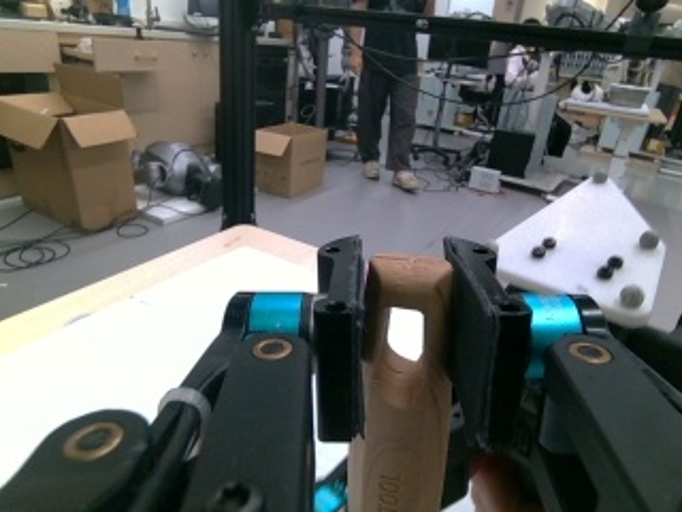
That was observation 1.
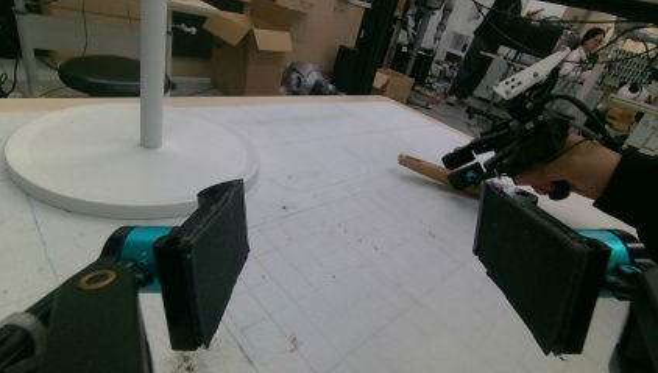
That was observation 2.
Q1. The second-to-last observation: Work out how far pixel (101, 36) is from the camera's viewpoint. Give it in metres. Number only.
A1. 2.35

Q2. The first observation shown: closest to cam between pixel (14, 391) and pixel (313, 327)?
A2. pixel (313, 327)

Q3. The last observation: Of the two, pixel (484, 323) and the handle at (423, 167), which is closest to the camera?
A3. pixel (484, 323)

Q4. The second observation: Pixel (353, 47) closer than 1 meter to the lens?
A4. no

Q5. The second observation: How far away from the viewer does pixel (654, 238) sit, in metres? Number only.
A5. 0.34

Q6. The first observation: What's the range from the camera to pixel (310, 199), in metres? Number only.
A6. 2.73

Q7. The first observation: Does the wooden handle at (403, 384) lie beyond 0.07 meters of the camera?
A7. yes

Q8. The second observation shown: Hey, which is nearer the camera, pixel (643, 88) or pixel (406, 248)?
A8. pixel (406, 248)

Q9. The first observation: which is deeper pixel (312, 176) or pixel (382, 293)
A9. pixel (312, 176)

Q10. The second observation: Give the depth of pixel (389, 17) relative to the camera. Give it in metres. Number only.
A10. 1.43

